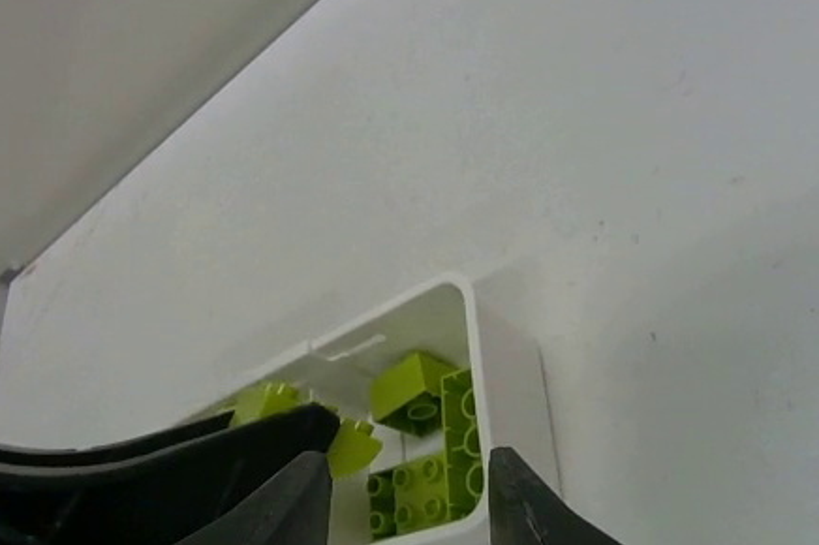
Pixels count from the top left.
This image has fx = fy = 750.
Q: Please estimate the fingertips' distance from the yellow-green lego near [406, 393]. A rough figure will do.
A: about 17 centimeters
